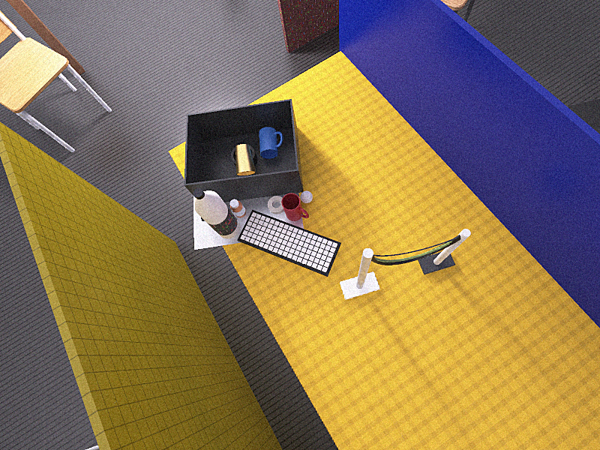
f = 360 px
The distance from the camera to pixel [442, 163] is 1.3m.
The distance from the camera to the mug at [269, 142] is 1.4m.
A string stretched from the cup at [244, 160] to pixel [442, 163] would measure 0.7m.
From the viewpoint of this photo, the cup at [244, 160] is 1.3m away.
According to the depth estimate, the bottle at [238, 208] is 1.3m from the camera.
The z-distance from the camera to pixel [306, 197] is 1.3m.
